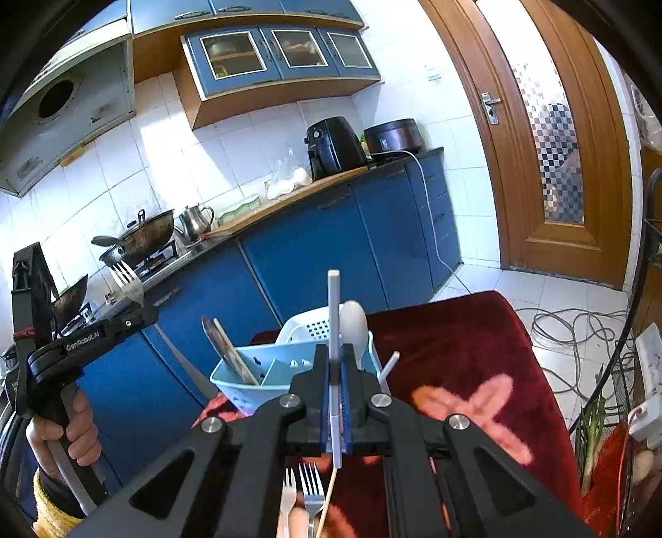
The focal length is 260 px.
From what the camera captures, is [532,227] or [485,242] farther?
[485,242]

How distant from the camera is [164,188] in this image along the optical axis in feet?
2.96

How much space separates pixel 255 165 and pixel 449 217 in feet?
3.73

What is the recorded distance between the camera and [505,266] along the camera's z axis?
131.3 centimetres

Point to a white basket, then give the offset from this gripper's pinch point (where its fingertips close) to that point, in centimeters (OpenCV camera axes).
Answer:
[310, 327], offset (-3.7, 3.4, 30.8)

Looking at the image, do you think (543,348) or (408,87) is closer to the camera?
(543,348)

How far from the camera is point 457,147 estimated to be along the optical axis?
45.11 inches

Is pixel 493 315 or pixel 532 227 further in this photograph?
pixel 532 227

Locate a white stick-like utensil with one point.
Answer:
[333, 315]

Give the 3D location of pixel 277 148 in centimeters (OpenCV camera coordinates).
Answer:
(-29.4, -74.3, 119.6)

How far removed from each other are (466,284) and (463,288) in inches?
1.82

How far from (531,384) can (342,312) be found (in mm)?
265

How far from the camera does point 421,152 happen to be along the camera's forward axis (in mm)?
1138

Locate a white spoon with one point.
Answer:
(354, 327)

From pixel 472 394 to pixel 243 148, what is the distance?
1.33 m

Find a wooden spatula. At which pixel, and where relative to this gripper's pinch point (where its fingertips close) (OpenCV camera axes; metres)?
(230,348), offset (-0.131, 0.041, 0.170)

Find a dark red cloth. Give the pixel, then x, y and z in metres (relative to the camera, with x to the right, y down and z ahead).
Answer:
(476, 352), at (0.213, 0.096, 0.322)

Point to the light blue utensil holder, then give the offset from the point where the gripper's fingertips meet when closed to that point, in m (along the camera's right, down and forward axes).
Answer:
[257, 390], offset (-0.076, 0.067, 0.102)

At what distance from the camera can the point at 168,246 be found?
0.80 meters

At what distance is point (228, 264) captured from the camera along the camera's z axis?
681 millimetres

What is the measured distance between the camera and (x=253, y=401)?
0.25 metres

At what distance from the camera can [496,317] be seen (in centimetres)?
36.1

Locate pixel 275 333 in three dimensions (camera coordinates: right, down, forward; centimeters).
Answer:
(-13.4, 11.0, 58.6)
